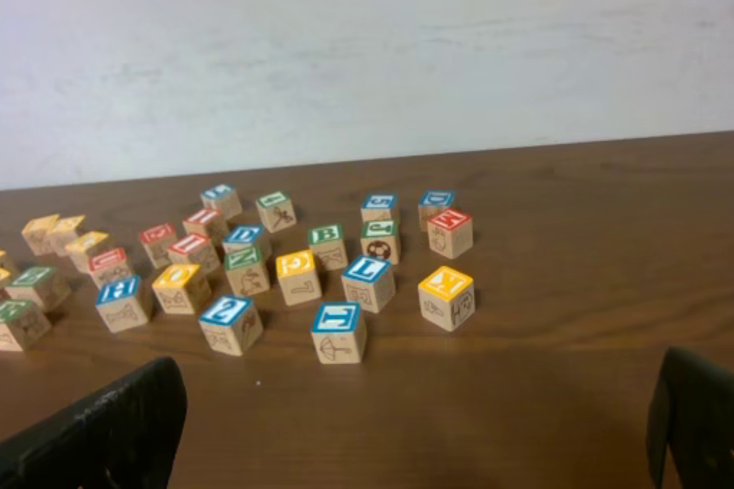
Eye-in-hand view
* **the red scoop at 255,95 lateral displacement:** Not found
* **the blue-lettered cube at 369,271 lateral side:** Left
